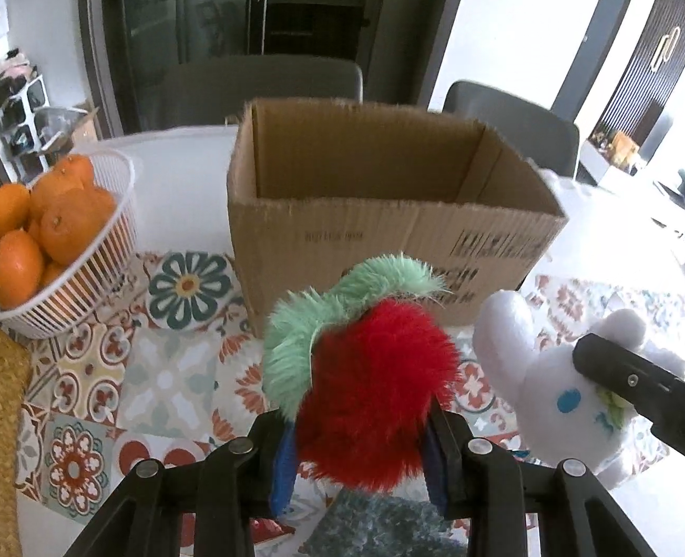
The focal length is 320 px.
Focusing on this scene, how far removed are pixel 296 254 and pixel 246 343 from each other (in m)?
0.125

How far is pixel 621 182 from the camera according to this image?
1779 millimetres

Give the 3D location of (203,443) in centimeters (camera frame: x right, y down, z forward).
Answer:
(-11.3, 12.9, 21.7)

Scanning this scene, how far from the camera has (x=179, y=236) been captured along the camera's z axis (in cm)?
33.9

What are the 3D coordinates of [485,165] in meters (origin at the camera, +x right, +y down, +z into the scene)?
(0.144, -0.118, 0.294)

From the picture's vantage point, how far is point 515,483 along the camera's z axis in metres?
0.053

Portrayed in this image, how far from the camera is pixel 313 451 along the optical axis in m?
0.088

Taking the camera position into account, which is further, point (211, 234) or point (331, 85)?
point (331, 85)

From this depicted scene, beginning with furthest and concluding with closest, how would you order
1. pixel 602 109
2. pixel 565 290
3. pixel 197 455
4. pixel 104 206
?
pixel 602 109
pixel 565 290
pixel 104 206
pixel 197 455

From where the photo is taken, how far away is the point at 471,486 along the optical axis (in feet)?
0.198

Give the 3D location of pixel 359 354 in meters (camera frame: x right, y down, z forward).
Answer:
(0.005, 0.022, 0.091)

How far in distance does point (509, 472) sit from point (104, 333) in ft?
1.129

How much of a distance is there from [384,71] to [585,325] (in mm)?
1460

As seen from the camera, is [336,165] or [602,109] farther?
[602,109]

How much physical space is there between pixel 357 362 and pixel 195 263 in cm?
28.2

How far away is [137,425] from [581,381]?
31.1cm

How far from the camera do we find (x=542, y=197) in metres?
0.222

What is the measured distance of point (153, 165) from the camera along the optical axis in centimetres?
42.2

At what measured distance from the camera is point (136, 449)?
0.201 meters

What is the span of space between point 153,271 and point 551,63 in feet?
5.308

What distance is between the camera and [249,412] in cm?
23.8

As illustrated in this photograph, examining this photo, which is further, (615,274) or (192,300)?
(615,274)

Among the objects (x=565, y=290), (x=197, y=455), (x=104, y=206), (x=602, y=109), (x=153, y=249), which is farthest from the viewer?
(x=602, y=109)
